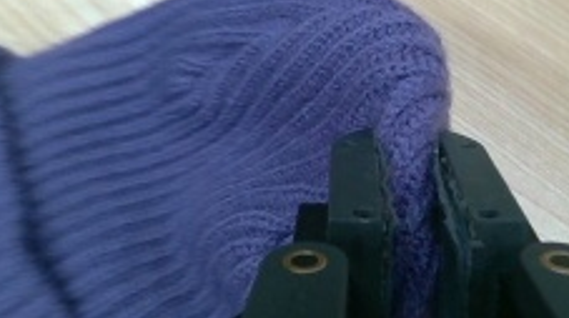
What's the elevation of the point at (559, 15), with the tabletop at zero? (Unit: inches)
0.0
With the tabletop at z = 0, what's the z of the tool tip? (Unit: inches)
2.7
